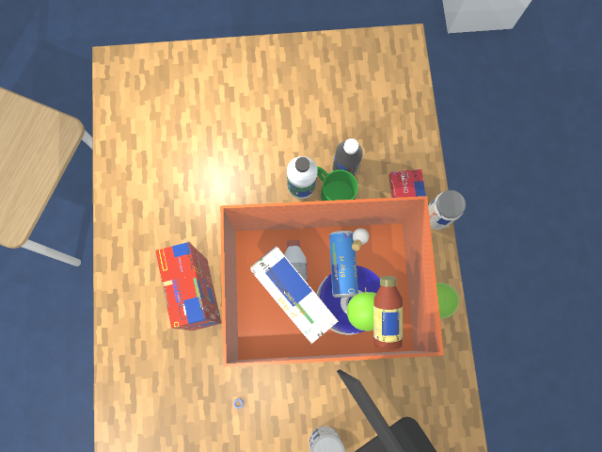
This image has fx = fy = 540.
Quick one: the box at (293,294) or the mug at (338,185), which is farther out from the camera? mug
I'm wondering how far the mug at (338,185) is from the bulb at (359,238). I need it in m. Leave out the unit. 0.22
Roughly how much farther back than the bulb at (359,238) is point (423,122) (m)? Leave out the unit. 0.22
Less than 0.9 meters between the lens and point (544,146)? no
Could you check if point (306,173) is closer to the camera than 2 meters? yes
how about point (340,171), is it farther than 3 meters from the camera no
